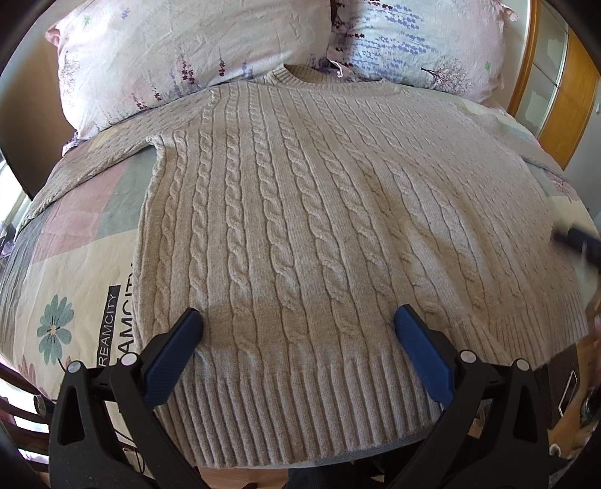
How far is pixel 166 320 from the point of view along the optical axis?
0.131 m

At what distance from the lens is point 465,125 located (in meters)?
0.295

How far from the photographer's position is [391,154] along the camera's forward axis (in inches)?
8.92

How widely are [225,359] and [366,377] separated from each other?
7.2cm

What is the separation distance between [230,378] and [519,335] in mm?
190

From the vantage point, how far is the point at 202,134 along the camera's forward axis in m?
0.241

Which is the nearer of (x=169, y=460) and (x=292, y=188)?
(x=169, y=460)

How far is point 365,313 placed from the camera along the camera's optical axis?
13.7 centimetres

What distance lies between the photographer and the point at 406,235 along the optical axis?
17.2cm

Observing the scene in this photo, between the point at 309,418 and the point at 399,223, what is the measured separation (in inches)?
5.61

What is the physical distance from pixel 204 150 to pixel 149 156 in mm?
78

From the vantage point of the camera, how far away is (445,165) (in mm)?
223

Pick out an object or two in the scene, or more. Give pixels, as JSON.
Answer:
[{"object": "beige cable-knit sweater", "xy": [319, 211]}, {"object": "bed", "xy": [75, 263]}]

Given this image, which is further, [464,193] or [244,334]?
[464,193]

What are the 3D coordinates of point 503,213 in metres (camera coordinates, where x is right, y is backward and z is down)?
(0.195, -0.191, -0.049)

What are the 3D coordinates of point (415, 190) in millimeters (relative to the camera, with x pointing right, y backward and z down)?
(94, -194, -60)

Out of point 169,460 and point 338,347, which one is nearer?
point 169,460

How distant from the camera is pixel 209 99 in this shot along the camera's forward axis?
308 mm
